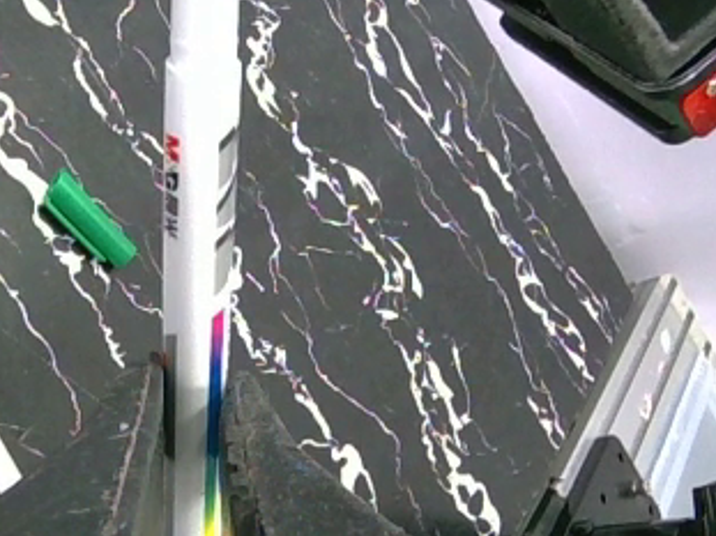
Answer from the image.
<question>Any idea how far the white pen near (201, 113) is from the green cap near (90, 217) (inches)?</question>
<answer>It's about 8.7 in.</answer>
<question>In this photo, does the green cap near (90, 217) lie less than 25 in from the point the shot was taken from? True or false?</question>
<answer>True</answer>
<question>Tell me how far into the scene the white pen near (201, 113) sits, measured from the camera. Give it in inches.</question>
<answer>Maybe 4.5 in.</answer>
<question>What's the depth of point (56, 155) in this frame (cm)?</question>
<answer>Roughly 33.2 cm.</answer>
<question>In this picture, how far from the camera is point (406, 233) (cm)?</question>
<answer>Approximately 49.1 cm.</answer>
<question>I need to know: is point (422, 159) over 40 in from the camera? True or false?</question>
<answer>False</answer>
